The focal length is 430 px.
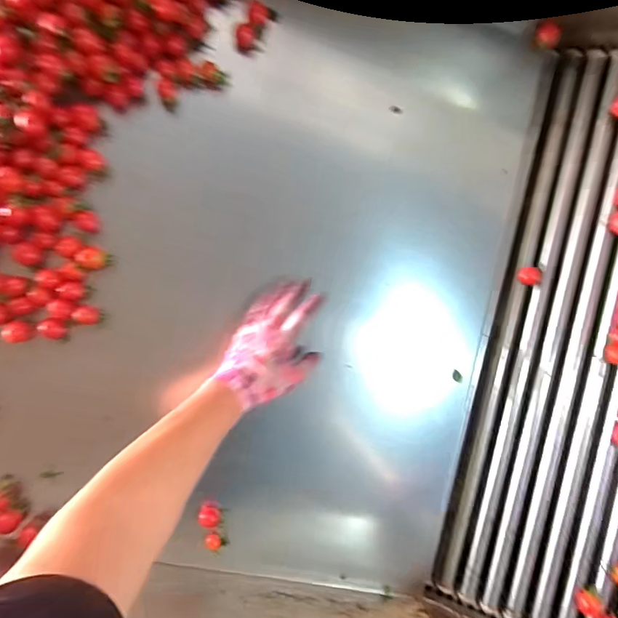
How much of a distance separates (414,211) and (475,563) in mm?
545

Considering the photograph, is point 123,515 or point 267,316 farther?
point 267,316

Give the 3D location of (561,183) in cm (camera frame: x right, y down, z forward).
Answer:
(37.6, -18.6, 64.6)

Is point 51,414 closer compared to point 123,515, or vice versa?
point 123,515

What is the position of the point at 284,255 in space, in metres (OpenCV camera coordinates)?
(-0.043, -0.095, 0.775)

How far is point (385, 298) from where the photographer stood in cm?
76.2

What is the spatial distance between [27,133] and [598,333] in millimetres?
784

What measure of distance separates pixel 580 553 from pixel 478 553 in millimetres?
133

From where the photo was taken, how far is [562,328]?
0.630 m

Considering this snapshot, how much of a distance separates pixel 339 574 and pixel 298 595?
3.05 inches

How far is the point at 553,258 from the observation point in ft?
2.107

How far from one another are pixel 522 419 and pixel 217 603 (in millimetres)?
481

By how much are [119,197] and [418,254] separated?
473 millimetres

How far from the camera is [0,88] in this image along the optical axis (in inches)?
19.75

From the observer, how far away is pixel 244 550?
622 mm

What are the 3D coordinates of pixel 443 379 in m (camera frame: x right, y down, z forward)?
(0.218, 0.115, 0.703)

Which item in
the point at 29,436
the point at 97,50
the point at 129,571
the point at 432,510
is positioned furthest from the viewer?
the point at 432,510

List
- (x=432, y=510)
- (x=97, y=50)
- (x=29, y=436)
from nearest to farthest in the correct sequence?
1. (x=97, y=50)
2. (x=29, y=436)
3. (x=432, y=510)

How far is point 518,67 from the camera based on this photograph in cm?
64.8

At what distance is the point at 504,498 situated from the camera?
2.086 ft

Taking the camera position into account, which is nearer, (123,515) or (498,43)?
(123,515)

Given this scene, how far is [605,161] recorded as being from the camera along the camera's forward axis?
0.628 metres

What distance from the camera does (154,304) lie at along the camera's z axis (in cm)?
72.2
